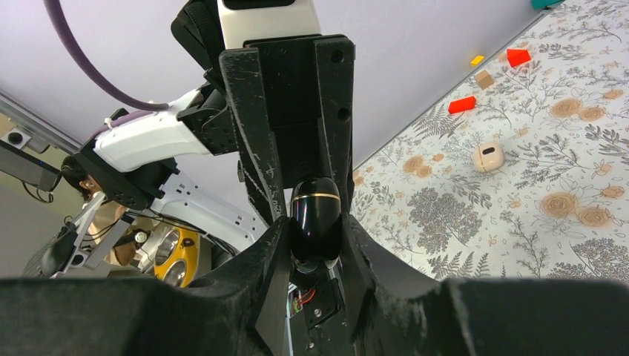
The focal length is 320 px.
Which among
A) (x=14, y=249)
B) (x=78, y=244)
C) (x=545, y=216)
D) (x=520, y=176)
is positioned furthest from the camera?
(x=14, y=249)

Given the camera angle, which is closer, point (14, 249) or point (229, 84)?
point (229, 84)

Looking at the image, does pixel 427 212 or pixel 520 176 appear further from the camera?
pixel 427 212

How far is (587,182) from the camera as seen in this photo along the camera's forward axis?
1.349ft

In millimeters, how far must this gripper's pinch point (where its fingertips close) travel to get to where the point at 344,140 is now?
54

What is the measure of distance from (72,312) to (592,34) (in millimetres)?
772

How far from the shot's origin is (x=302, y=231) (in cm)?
13.4

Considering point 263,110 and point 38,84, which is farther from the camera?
point 38,84

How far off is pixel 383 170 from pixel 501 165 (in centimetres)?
25.1

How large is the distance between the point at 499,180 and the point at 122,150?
1.777 feet

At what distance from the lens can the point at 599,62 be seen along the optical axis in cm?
50.8

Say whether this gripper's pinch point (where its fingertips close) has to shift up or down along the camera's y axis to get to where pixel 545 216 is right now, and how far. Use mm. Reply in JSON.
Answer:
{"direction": "down", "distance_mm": 27}

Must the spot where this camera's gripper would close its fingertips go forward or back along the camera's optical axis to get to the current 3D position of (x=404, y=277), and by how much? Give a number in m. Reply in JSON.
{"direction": "back", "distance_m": 0.074}

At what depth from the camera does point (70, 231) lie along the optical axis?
65.4cm

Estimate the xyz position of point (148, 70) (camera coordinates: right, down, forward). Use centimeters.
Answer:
(-36.0, -23.6, 67.8)

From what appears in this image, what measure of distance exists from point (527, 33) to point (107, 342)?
857mm

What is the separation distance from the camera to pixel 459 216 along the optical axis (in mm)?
510

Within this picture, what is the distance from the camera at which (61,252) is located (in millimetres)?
602

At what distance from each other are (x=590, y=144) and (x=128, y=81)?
0.83 meters

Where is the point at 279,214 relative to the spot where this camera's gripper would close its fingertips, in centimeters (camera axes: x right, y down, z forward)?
(-2.0, 0.0, 2.6)

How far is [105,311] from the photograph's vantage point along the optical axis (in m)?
0.03

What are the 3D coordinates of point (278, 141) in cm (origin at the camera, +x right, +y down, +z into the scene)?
(-2.6, -2.7, 21.3)

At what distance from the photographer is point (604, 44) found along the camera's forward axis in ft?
1.71

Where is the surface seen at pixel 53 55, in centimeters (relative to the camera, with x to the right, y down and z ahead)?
(-52.9, -25.3, 63.5)

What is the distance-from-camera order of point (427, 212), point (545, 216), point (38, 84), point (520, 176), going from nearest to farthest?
point (545, 216), point (520, 176), point (427, 212), point (38, 84)

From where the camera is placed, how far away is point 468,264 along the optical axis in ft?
1.48

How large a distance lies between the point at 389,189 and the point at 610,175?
34.6 cm
